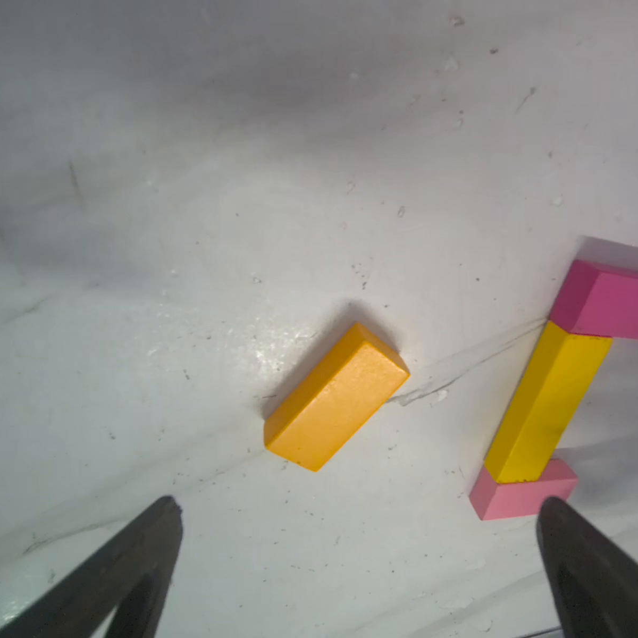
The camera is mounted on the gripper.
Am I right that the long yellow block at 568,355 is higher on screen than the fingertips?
yes
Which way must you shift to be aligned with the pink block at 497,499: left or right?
right
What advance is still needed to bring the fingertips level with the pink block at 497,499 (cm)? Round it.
around 7 centimetres
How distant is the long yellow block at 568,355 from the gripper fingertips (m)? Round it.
around 0.12 metres
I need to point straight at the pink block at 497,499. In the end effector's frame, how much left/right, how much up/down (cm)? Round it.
8 centimetres right / 9 centimetres down
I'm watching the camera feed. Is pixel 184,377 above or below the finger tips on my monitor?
above
